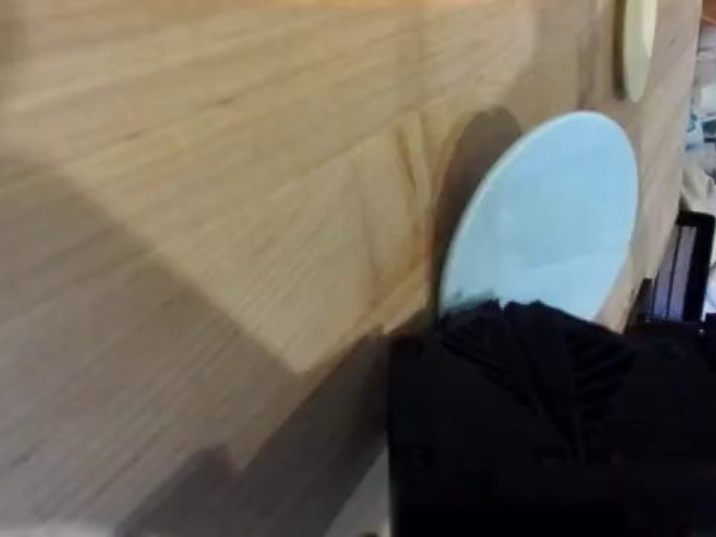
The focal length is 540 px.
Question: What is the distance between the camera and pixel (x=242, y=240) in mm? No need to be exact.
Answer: 110 mm.

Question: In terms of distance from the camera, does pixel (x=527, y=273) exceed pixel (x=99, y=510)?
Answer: Yes.

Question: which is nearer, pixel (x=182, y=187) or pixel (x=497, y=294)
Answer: Pixel (x=182, y=187).

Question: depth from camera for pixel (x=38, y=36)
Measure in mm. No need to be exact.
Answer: 75 mm.

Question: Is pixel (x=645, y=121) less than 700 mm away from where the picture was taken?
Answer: Yes.

